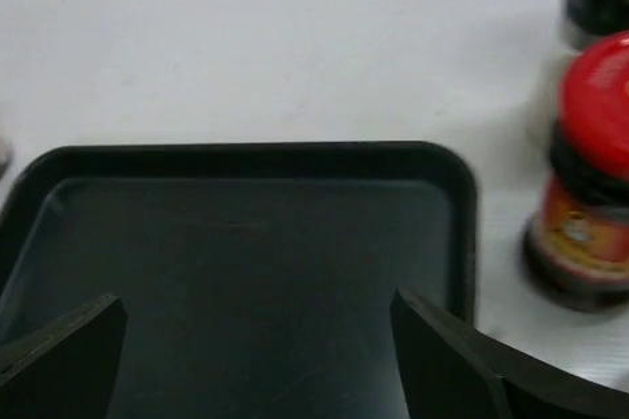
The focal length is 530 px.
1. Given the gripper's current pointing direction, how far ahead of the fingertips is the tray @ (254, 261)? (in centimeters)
Around 12.9 centimeters forward.
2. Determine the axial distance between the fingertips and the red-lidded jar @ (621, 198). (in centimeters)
Still 4.6 centimeters.
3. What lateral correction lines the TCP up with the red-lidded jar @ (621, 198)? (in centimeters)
Probably 12.8 centimeters to the right.
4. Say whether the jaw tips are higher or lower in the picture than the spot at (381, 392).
The jaw tips are higher in the picture.
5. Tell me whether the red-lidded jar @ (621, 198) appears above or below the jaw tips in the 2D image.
In the 2D image, the red-lidded jar @ (621, 198) is above the jaw tips.
